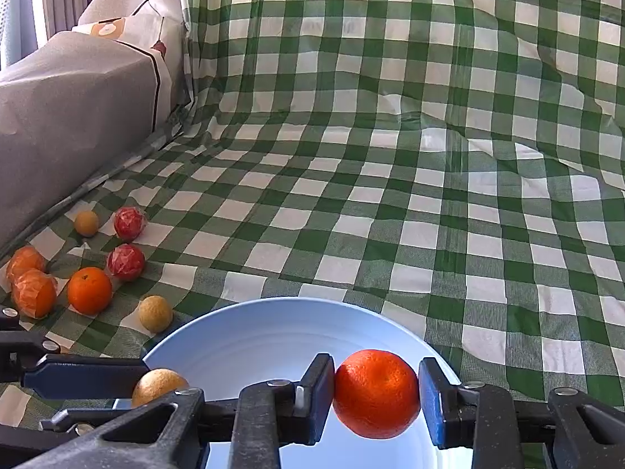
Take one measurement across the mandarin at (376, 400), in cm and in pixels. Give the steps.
Real span ≈ 2.8 cm
Edges: (376, 350), (376, 439)
Apparent span = 439 − 350 = 89 px
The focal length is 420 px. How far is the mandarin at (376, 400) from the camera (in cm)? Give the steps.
Depth = focal length × real span / apparent span = 420 × 2.8 / 89 = 13.2 cm
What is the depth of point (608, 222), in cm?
41.2
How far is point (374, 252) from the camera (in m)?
0.37
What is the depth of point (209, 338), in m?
0.25
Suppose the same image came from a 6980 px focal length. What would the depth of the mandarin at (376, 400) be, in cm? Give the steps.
Depth = focal length × real span / apparent span = 6980 × 2.8 / 89 = 219.6 cm
